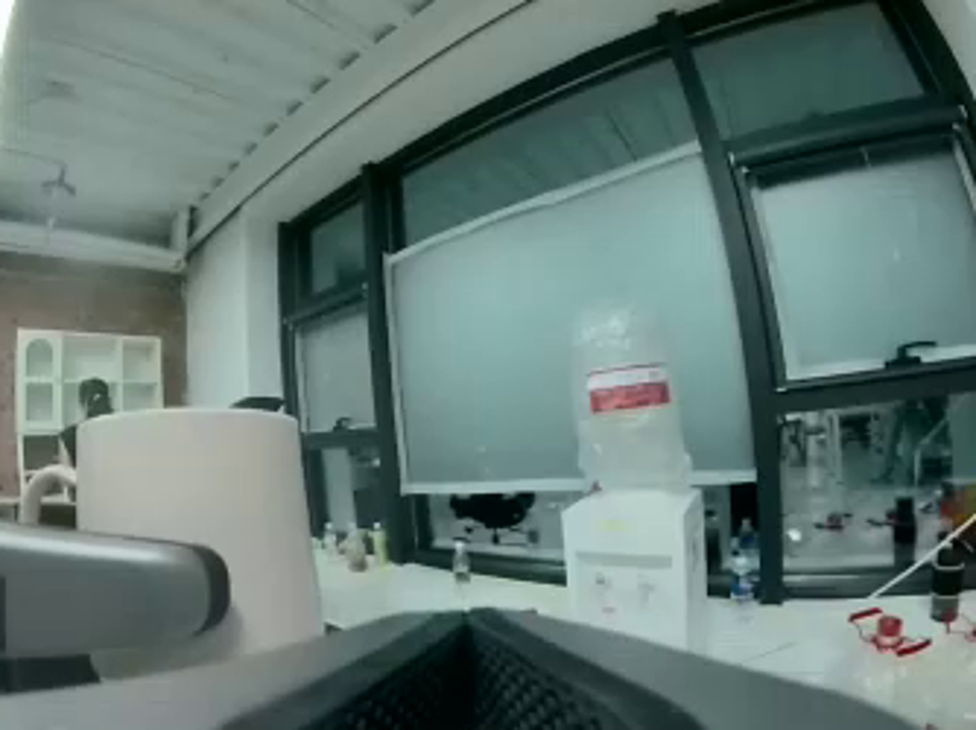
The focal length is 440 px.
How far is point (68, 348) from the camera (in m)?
2.37
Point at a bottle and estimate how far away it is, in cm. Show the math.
Pixel: (620, 378)
Edge pixels: (624, 304), (635, 485)
Size in the image = √((635 − 624)² + (485 − 304)²) = 181 px
Real size ≈ 43.1 cm
Depth = focal length × real size / size in the image = 440 × 43.1 / 181 = 104.8 cm
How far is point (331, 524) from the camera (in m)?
2.68
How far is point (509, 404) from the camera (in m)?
1.86
